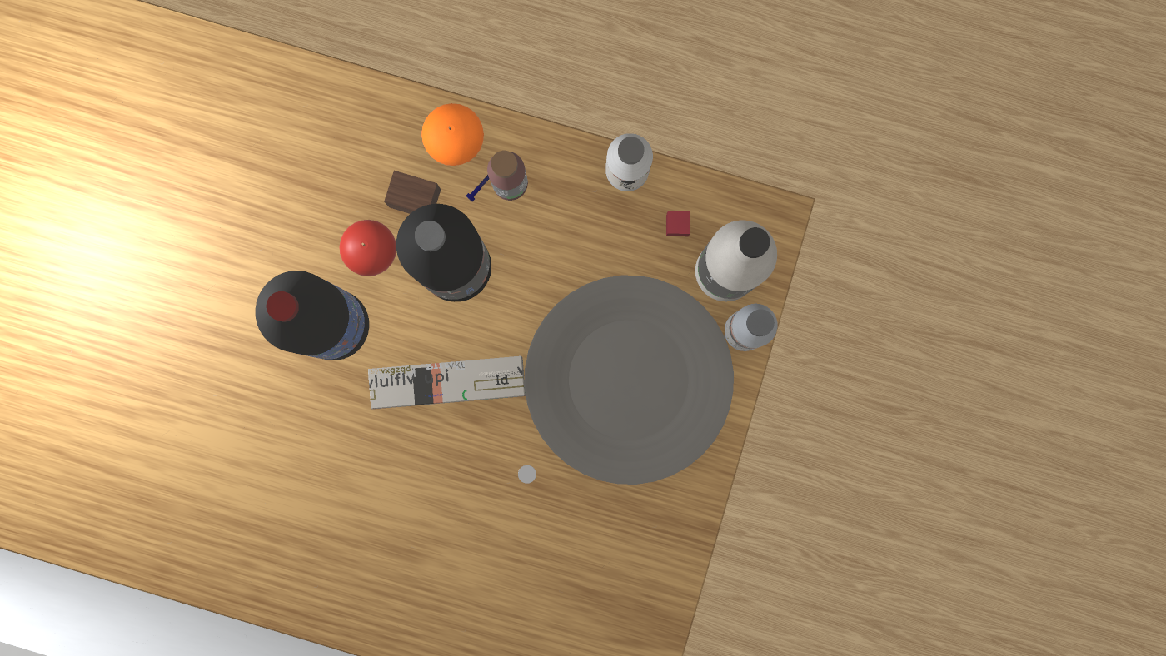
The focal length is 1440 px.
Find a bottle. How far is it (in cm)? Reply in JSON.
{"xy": [735, 260], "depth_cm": 154.1}
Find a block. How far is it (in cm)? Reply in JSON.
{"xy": [411, 192], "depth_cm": 172.9}
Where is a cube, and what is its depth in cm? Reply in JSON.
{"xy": [678, 223], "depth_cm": 174.9}
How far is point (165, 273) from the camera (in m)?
1.77
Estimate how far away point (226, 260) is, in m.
1.77
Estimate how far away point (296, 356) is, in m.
1.77
